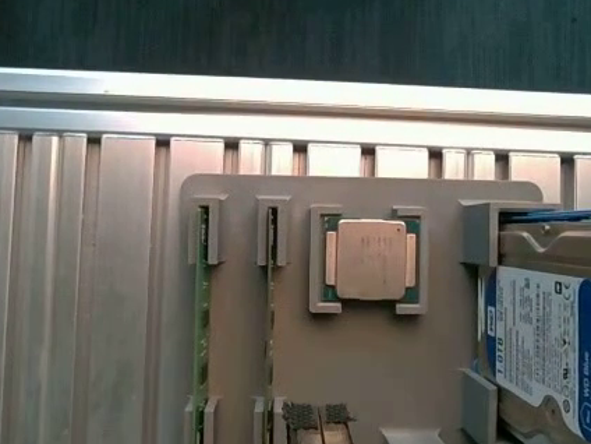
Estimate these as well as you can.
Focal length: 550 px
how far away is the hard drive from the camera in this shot Around 8 in.
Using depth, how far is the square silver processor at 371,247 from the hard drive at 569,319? 4 in
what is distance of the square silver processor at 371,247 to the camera It's 12 in away.
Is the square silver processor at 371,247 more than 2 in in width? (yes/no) No
